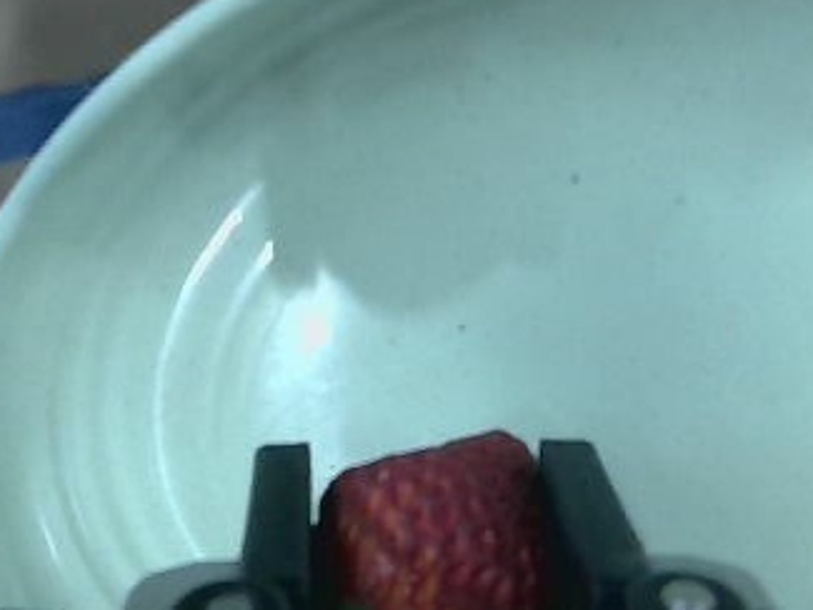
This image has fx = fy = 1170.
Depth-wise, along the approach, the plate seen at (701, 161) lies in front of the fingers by 1.7cm.
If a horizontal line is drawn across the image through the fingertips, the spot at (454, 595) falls below it.
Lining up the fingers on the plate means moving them 3.9cm to the right and 4.5cm up.
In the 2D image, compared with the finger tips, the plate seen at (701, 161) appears higher.
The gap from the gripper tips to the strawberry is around 2.7cm.
